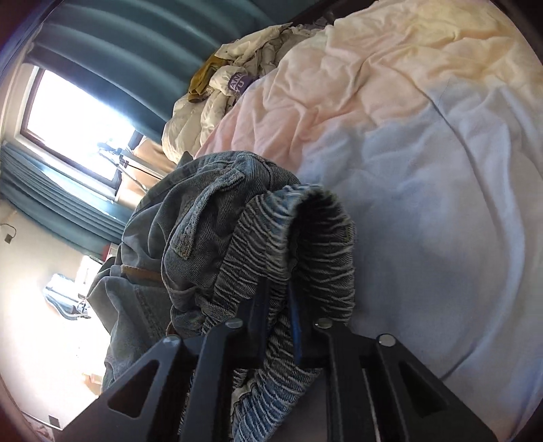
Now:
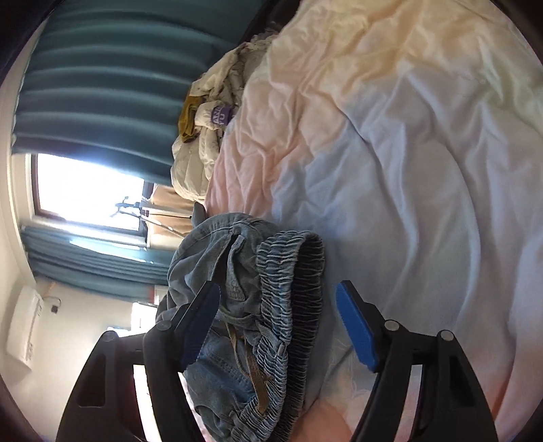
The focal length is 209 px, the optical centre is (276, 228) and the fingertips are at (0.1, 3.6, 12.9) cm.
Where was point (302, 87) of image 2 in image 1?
[373, 59]
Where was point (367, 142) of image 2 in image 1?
[455, 130]
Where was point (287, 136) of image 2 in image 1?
[341, 98]
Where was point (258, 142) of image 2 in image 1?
[296, 98]
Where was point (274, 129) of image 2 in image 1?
[325, 86]
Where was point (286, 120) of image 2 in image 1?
[344, 82]
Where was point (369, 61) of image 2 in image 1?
[460, 61]
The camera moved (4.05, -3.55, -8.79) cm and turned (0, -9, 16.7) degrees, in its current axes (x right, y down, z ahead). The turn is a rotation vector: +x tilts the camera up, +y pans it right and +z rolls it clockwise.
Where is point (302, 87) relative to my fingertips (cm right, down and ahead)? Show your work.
In image 1: (373, 59)
Lens distortion: too large to triangulate
Depth ~ 24.2 cm
Right of the camera ~ 3.7 cm
Down from the camera ~ -19.7 cm
Offset = (right, down, depth) - fingertips = (3.7, -19.7, 24.2) - (0.1, 3.6, 12.9) = (3.6, -23.3, 11.3) cm
Would closing now pinch that exact spot? no
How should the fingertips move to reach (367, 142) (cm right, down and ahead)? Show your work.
In image 1: (455, 130)
Lens distortion: too large to triangulate
Depth ~ 16.5 cm
Right of the camera ~ 8.3 cm
Down from the camera ~ -7.8 cm
Offset = (right, down, depth) - fingertips = (8.3, -7.8, 16.5) - (0.1, 3.6, 12.9) = (8.2, -11.4, 3.6) cm
Would closing now pinch that exact spot? no
